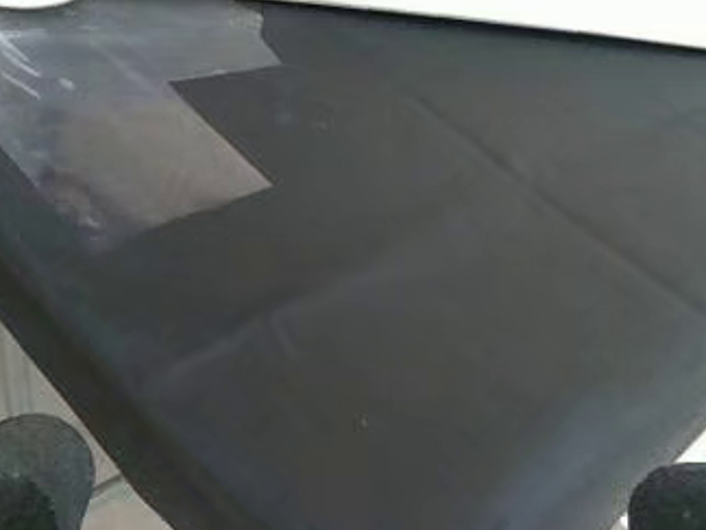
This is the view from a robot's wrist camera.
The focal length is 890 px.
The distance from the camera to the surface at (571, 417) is 22.4 cm.
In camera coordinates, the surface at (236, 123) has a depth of 26.8 cm.
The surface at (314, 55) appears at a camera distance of 31.3 cm.
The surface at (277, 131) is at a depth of 27.1 cm.
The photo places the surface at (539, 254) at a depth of 27.2 cm.
